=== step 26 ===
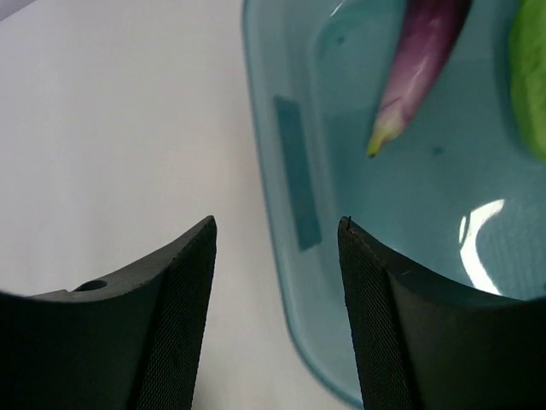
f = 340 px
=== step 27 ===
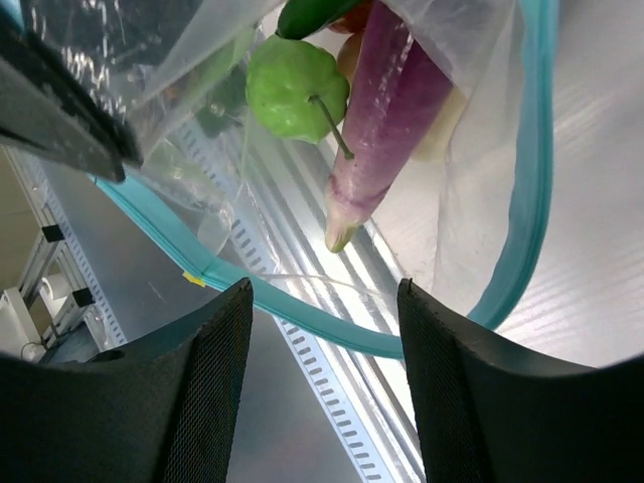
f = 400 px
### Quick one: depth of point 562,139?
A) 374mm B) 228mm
B) 228mm

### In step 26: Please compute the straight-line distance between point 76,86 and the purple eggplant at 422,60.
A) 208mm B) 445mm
B) 445mm

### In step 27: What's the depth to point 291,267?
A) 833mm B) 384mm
B) 384mm

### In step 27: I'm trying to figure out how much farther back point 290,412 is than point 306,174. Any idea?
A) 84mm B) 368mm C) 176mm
A) 84mm

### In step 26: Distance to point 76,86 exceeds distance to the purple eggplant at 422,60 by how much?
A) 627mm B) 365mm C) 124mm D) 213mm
D) 213mm

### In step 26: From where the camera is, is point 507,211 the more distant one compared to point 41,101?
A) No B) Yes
A) No

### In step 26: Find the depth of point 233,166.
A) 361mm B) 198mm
A) 361mm

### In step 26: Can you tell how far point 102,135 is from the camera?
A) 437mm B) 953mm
A) 437mm

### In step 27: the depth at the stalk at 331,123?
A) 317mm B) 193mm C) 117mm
B) 193mm

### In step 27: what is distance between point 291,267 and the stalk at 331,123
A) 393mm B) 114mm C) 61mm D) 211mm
D) 211mm

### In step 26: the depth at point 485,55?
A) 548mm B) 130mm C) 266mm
C) 266mm

